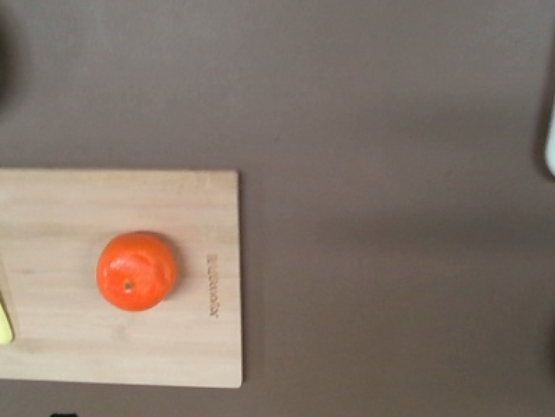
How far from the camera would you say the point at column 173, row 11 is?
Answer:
0.495 m
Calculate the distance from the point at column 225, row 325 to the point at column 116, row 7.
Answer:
0.324 m
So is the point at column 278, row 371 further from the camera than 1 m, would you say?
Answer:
nope
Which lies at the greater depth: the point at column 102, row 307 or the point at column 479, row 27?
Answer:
the point at column 102, row 307
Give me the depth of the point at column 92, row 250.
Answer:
0.548 m
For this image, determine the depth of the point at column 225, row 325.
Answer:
0.563 m
